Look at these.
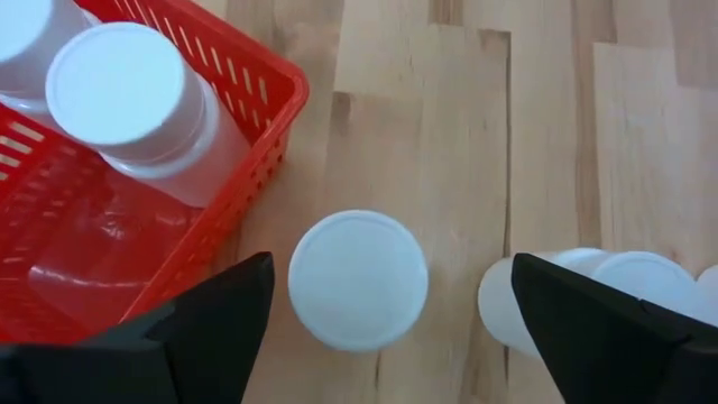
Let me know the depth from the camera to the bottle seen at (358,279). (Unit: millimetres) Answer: 91 mm.
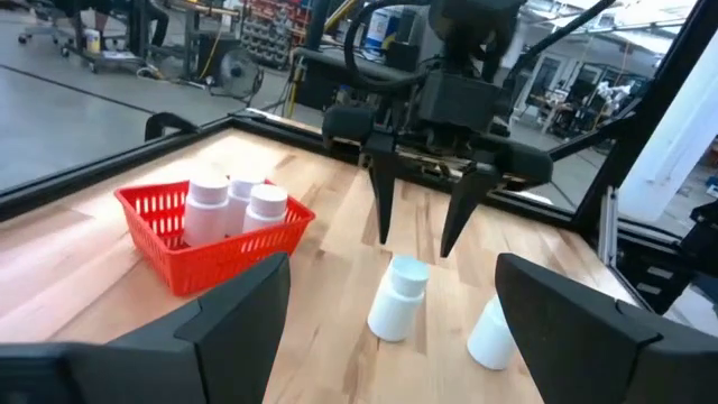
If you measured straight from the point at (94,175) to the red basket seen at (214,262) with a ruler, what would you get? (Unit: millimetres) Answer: 236 mm.
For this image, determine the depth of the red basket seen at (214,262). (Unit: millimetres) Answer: 307 mm.
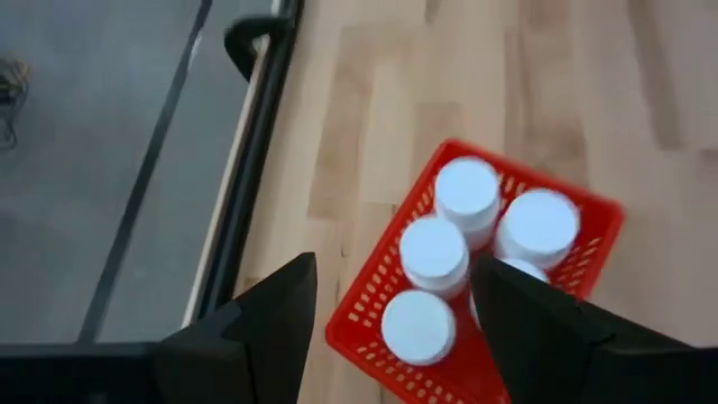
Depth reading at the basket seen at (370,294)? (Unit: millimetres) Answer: 227 mm.
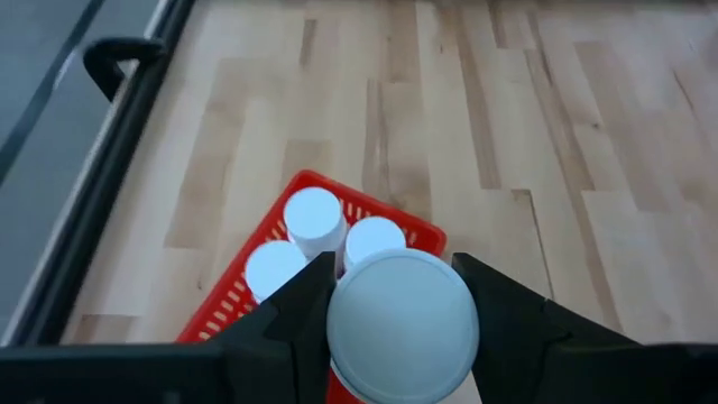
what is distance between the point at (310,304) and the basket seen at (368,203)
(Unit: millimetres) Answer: 173 mm.
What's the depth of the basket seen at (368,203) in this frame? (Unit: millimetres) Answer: 246 mm.
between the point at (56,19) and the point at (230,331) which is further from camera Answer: The point at (56,19).
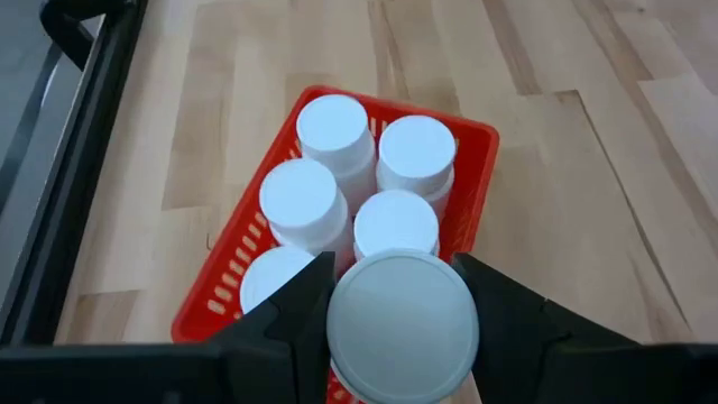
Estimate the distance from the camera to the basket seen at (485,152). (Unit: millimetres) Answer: 186 mm.
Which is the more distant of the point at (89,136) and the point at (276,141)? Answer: The point at (89,136).
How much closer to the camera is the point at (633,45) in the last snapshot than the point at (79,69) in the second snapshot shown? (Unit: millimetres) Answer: 3338 mm.
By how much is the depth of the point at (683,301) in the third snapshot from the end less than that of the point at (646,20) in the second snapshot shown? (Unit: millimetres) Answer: 3299 mm.
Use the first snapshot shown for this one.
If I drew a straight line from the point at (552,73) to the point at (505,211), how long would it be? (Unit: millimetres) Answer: 78 mm.
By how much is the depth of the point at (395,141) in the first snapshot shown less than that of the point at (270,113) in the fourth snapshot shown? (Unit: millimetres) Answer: 185 mm.
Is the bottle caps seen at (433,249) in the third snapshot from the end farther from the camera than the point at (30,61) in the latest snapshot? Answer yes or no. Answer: No.
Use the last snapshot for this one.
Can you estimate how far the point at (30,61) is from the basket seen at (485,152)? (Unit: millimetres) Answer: 2221 mm.
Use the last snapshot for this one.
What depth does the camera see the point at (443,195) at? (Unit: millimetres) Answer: 176 mm.
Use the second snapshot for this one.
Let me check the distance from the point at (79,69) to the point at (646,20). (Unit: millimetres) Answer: 5659 mm.
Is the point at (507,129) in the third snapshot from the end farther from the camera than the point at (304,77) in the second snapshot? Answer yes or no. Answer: No.
